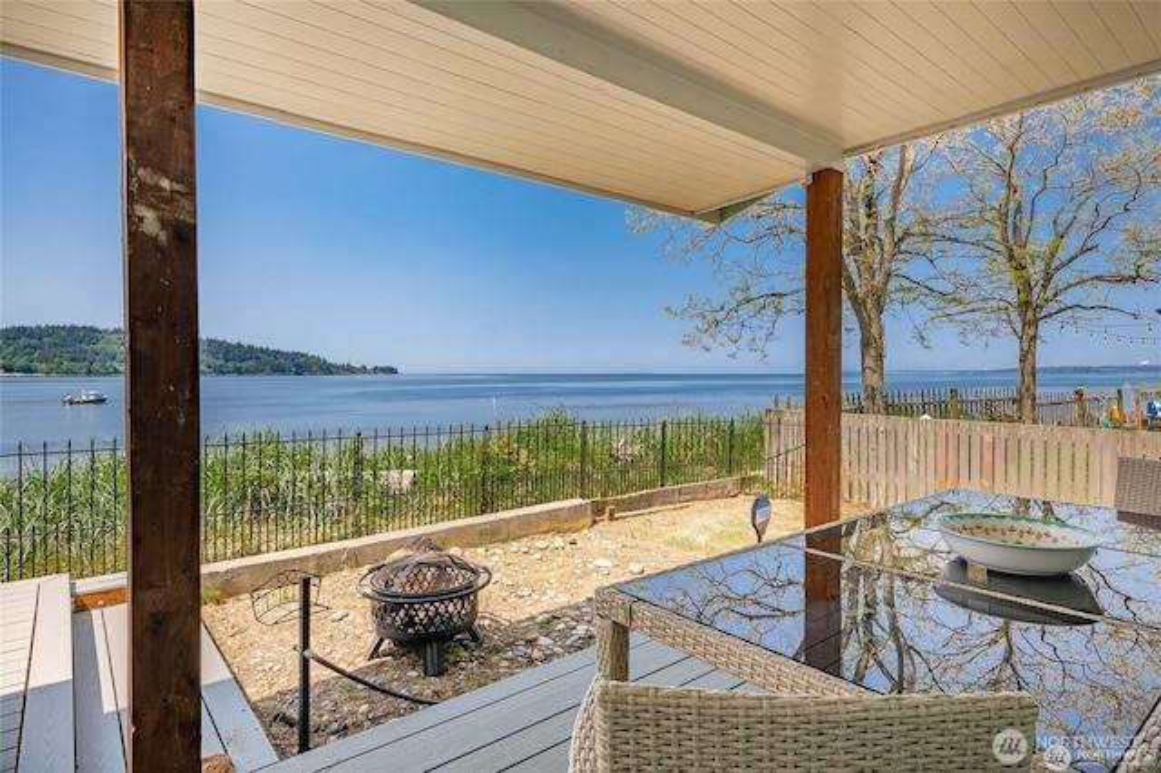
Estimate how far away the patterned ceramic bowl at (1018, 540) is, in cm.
127.3
